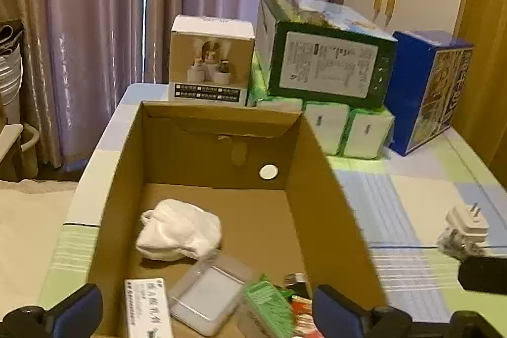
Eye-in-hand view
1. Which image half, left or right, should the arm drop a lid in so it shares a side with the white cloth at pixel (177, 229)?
left
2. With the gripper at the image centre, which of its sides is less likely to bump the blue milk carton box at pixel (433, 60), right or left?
left
